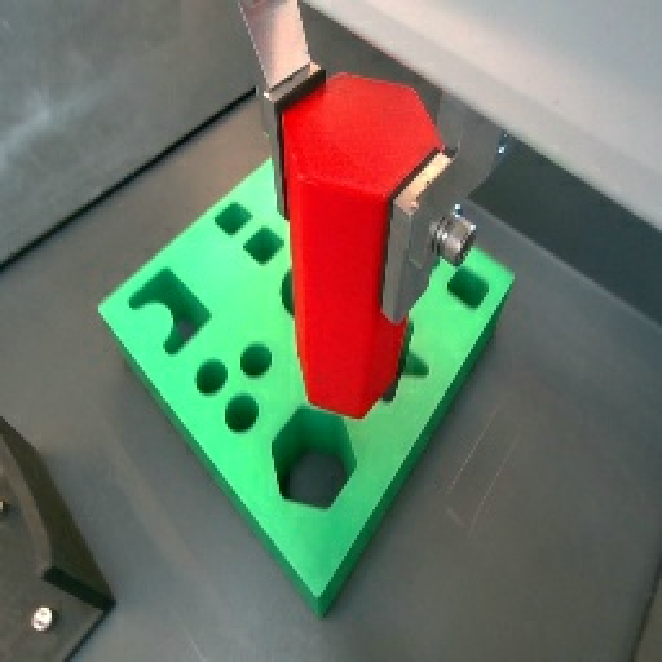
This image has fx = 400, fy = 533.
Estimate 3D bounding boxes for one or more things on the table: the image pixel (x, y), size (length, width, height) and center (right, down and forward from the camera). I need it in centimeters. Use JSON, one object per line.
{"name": "green block with holes", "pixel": [208, 324], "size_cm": [23.5, 22.9, 4.9], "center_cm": [-2.0, -0.3, 32.8]}

